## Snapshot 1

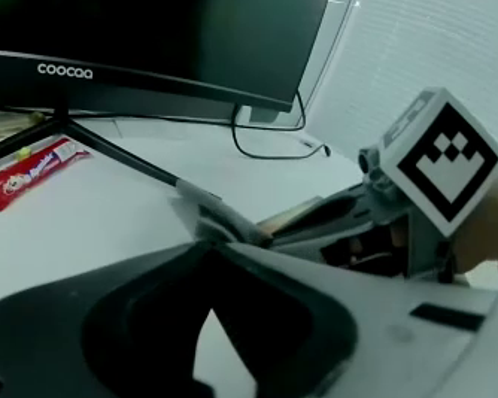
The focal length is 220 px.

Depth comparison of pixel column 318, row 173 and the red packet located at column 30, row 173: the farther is pixel column 318, row 173.
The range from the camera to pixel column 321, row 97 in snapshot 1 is 74.2 cm.
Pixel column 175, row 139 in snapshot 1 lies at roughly 34.6 cm from the camera.
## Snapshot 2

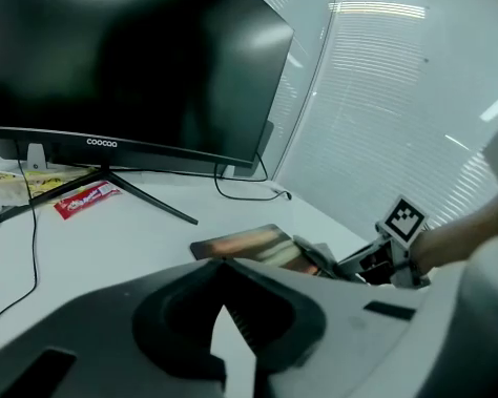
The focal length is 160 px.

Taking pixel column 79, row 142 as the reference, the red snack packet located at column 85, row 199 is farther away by 4.1 cm.
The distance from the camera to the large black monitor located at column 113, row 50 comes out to 10.3 cm.
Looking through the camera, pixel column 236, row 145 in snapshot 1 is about 41.7 cm away.
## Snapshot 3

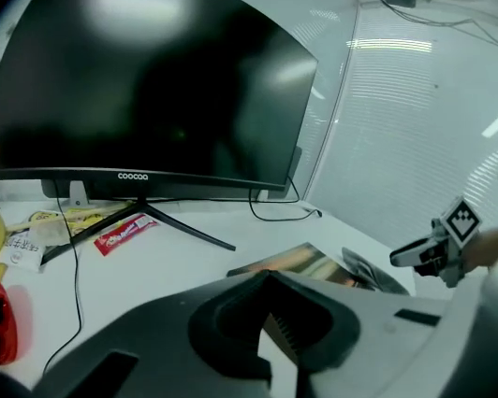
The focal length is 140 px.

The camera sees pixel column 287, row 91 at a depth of 25.0 cm.
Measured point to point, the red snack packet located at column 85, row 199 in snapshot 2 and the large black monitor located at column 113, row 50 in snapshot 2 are 23.0 cm apart.
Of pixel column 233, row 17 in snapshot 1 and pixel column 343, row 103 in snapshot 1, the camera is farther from pixel column 343, row 103 in snapshot 1.
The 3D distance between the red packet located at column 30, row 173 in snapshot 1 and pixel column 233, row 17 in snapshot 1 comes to 25.4 cm.
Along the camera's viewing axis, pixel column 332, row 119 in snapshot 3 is 63.1 cm out.
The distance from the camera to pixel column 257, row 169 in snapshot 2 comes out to 72.1 cm.
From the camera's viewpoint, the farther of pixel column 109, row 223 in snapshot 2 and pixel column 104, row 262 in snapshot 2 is pixel column 109, row 223 in snapshot 2.
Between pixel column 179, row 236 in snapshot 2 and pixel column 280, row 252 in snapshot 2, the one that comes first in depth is pixel column 179, row 236 in snapshot 2.
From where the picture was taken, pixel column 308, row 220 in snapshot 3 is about 50.3 cm away.
